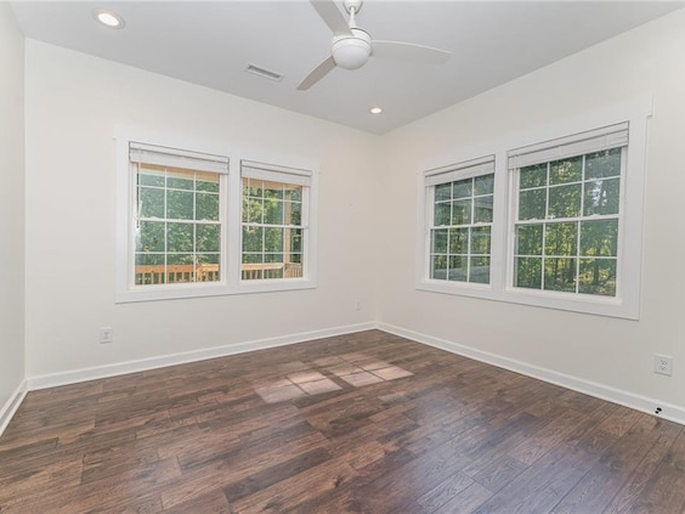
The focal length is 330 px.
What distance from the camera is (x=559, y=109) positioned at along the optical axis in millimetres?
3025

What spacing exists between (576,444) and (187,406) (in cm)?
265

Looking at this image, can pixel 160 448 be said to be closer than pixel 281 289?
Yes

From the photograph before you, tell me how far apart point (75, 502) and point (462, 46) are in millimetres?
3848

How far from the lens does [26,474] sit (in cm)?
171

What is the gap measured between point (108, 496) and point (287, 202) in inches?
128

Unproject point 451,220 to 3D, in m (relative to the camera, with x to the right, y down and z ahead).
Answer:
(1.33, -0.45, 4.12)

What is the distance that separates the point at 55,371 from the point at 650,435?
178 inches

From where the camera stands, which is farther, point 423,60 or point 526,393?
point 526,393

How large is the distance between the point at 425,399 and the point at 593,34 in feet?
10.3

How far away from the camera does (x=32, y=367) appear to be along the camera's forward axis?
2.73 m

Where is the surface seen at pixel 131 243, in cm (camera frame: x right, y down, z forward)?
(-202, -13, 317)

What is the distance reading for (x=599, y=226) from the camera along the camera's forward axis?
2867mm

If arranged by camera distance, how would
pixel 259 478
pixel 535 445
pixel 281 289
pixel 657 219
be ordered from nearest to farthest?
pixel 259 478 < pixel 535 445 < pixel 657 219 < pixel 281 289

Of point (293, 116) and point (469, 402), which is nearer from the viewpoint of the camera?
point (469, 402)

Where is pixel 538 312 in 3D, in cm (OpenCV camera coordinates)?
(185, 53, 318)

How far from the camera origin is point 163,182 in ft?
11.1

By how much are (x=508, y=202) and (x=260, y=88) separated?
9.35 feet

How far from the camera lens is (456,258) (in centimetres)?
406

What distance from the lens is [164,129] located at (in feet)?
10.8

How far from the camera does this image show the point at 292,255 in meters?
4.29

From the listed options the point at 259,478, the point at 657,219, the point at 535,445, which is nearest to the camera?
the point at 259,478

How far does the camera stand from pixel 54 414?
7.64ft
